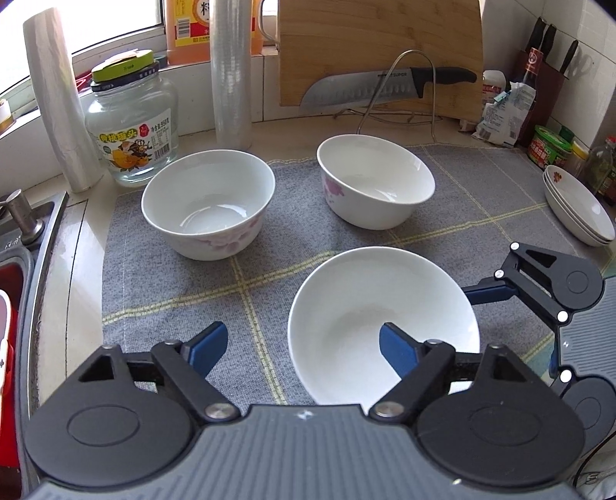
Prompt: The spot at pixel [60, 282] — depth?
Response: I'd say 20 cm.

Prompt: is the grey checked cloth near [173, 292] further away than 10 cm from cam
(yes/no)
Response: Yes.

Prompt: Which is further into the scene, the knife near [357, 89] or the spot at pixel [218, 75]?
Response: The knife near [357, 89], it's more distant.

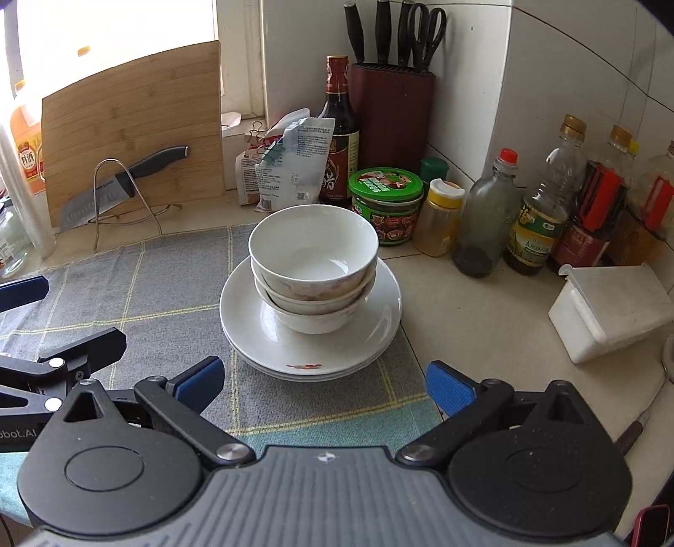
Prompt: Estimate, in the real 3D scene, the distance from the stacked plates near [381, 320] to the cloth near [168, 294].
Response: approx 26 cm

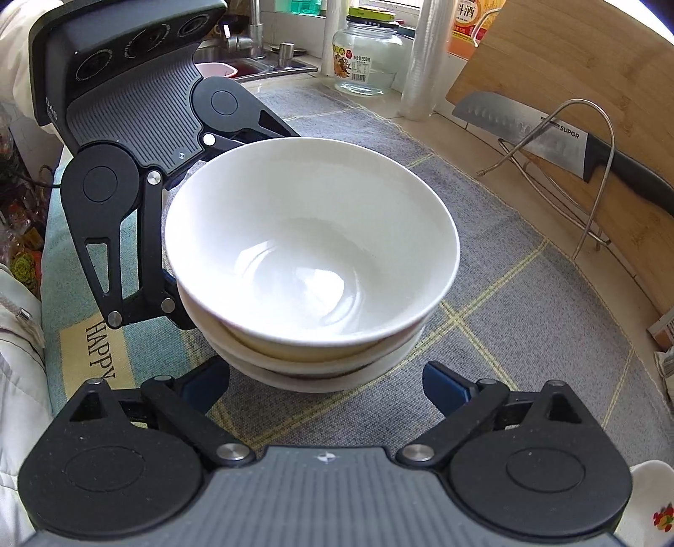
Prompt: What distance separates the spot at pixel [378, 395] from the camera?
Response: That's 16 cm.

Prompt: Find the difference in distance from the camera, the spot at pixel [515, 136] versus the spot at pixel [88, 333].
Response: That's about 9 cm.

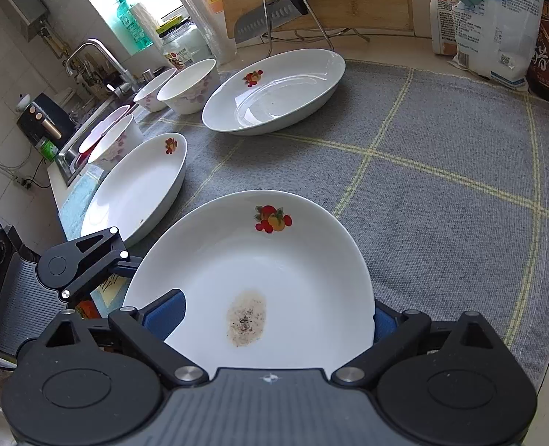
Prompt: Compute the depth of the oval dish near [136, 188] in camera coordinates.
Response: It's roughly 33 cm from the lens.

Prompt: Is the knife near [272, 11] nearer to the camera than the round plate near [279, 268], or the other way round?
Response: The closer one is the round plate.

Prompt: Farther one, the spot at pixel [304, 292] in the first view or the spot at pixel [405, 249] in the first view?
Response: I'd go with the spot at pixel [405, 249] in the first view.

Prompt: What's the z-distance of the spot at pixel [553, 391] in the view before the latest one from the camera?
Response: I'd say 7 cm.

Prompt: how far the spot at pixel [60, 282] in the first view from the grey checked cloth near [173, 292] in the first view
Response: About 13 cm.

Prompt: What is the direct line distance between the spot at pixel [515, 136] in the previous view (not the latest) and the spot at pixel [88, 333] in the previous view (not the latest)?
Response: It's about 42 cm.

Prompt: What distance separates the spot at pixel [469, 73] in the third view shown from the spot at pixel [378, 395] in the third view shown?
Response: approx 37 cm

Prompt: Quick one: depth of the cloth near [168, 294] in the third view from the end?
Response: The camera is 37 cm from the cloth near [168, 294] in the third view from the end.

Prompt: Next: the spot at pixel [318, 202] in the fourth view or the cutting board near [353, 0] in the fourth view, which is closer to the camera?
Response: The spot at pixel [318, 202] in the fourth view.

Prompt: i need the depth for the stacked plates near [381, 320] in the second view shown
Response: I'd estimate 30 cm.

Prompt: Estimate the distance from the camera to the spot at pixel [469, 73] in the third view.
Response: Roughly 29 cm.

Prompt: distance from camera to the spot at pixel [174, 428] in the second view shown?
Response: I'd estimate 6 cm.

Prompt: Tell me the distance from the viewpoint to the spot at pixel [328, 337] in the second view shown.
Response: Depth: 30 cm.

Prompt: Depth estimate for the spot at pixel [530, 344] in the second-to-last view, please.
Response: Looks like 19 cm.

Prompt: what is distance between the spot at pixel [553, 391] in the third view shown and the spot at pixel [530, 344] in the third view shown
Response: 14 cm or so.

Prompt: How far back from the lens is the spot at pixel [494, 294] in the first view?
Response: Somewhere near 17 cm.

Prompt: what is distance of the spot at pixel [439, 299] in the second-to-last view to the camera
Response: Approximately 9 cm.

